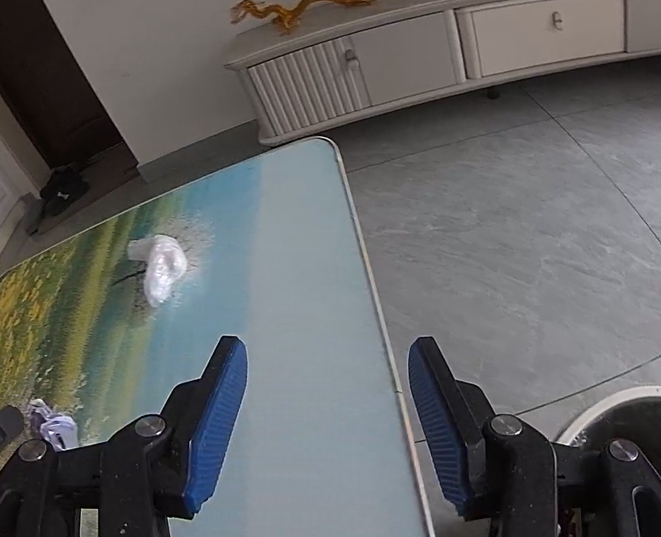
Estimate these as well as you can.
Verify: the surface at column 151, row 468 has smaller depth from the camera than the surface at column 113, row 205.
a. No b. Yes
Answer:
b.
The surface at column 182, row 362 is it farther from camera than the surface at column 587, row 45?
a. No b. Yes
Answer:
a.
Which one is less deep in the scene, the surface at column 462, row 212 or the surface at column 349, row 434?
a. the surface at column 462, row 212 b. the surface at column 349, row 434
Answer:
b.
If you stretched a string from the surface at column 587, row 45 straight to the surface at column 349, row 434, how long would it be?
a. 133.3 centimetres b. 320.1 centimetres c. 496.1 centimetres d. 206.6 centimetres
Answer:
a.
